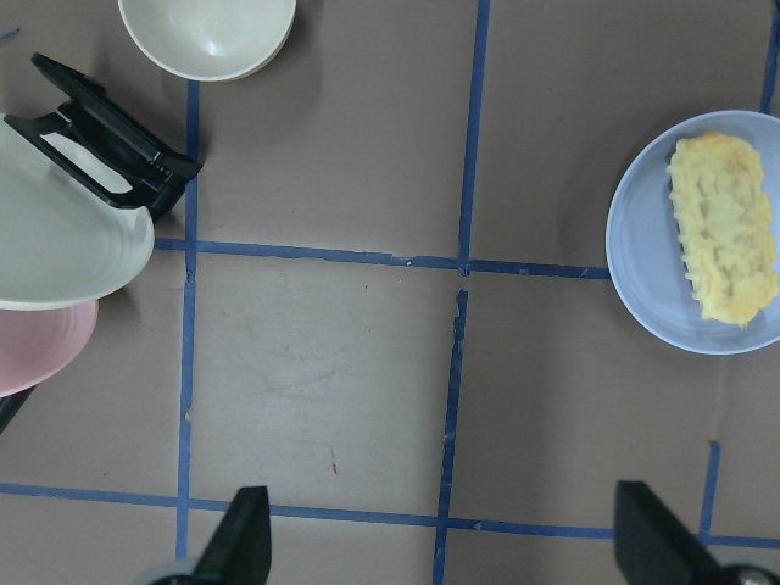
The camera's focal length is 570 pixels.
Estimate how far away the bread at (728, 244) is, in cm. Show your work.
Actual size ~ 15.5 cm
Endpoints: (706, 134), (745, 324)
Size in the image = sqrt((745 - 706)**2 + (324 - 134)**2) = 194 px
Distance from the camera = focal length * actual size / size in the image = 570 * 15.5 / 194 = 45.5 cm
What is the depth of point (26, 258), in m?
0.39
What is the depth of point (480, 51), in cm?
47.2
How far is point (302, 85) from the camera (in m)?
0.48
